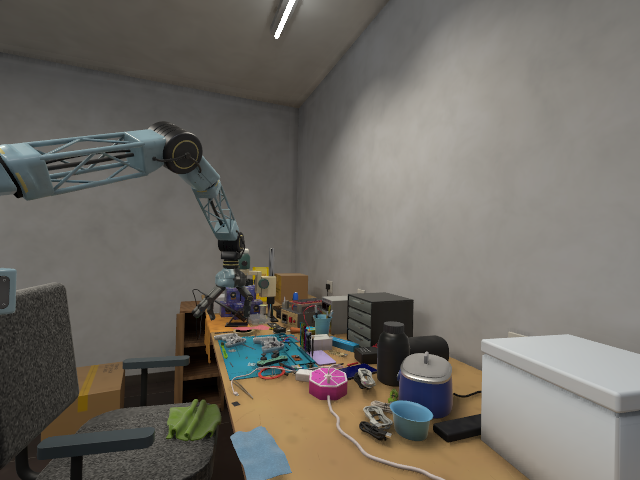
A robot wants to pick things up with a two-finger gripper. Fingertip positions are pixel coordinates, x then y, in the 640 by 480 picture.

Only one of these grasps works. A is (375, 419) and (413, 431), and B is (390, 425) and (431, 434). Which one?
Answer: B

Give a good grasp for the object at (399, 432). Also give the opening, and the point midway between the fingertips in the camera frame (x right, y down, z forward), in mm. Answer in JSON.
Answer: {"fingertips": [[389, 425], [430, 438]], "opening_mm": 89, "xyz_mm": [197, 424, 715]}

